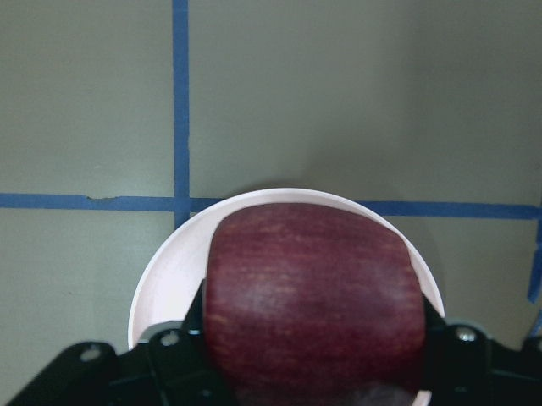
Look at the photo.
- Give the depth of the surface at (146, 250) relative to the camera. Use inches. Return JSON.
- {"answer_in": 10.4}
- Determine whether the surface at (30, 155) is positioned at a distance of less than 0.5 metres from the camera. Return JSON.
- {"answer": true}
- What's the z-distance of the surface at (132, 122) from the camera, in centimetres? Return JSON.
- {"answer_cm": 25.2}
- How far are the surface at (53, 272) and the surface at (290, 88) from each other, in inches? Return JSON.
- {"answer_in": 7.9}
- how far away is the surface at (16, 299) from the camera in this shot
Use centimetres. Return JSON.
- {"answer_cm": 27.2}
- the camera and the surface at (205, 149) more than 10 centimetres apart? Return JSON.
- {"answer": true}
